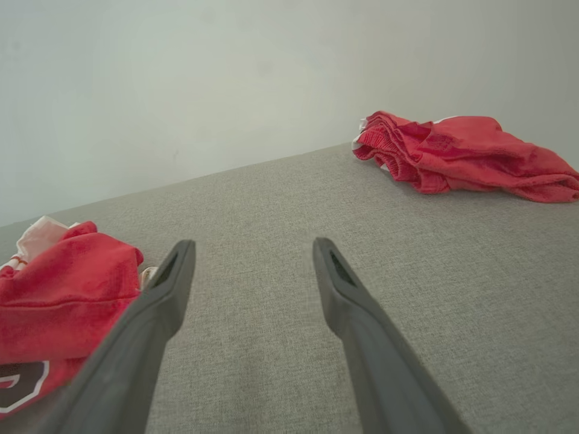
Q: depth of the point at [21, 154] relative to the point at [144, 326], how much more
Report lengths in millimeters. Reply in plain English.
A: Roughly 465 mm.
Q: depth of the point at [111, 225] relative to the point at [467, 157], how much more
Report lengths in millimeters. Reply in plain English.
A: Roughly 68 mm.
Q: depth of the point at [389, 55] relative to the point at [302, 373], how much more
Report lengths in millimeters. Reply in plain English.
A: Roughly 396 mm.
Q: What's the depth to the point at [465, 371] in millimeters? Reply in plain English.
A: It's 155 mm away.
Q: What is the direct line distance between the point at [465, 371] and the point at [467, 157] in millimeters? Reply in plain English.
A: Roughly 179 mm in a straight line.
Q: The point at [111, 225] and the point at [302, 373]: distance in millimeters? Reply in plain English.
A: I'd say 288 mm.
